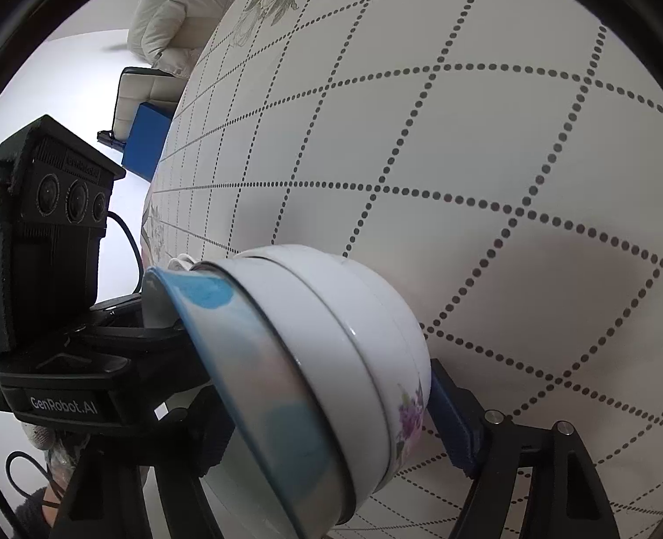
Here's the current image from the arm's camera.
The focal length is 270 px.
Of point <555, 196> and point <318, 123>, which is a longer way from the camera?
It's point <318, 123>.
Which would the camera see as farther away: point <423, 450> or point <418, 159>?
Point <423, 450> is the more distant one.
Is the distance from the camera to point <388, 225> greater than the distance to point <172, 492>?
Yes.
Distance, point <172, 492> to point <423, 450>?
It comes to 12.9cm.
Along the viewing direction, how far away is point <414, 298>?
Somewhere near 11.3cm.
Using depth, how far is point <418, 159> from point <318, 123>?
6.2cm or so.
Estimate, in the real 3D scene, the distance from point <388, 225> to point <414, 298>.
Close to 3.3cm.
